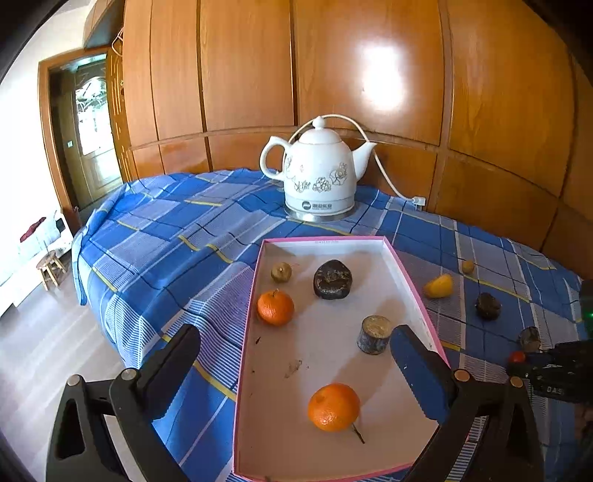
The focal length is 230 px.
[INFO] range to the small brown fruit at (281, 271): 11.3 inches
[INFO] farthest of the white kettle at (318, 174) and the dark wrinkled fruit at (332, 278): the white kettle
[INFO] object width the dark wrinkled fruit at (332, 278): 1.8 inches
